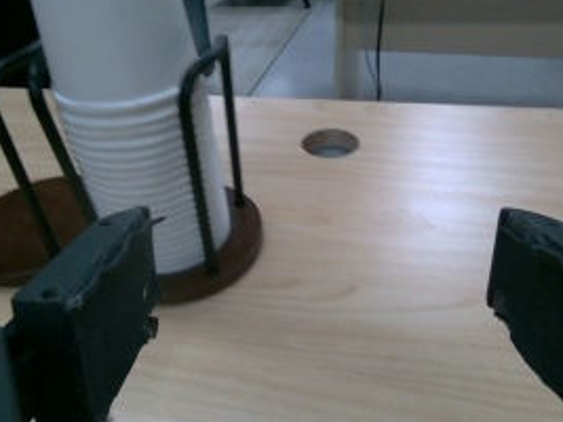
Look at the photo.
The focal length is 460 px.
Camera-to-pixel column 258, row 378 range?
[a] 111 millimeters
[b] 157 millimeters
[c] 224 millimeters
Answer:
c
What distance is pixel column 98, row 64 from the camera at?
[a] 411 millimeters
[b] 194 millimeters
Answer:
b
From this vantage point, how far off is pixel column 81, row 338?
[a] 15 millimeters
[b] 39 millimeters
[c] 24 millimeters
[d] 65 millimeters
Answer:
d
